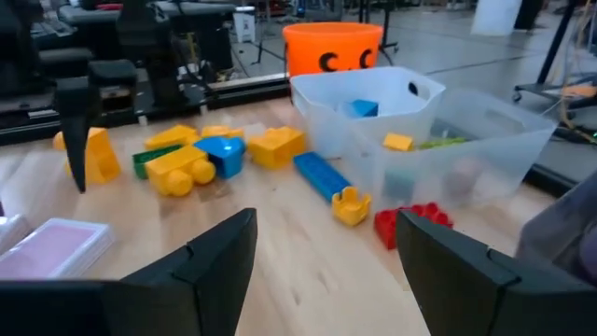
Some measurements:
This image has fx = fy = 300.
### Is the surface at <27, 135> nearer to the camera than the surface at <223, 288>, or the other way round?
the surface at <223, 288>

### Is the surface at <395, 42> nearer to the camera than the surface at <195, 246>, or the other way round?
the surface at <195, 246>

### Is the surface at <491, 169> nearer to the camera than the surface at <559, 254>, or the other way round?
the surface at <559, 254>

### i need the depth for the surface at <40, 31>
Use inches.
around 31.8 inches

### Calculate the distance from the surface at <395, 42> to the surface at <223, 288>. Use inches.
around 219.2 inches

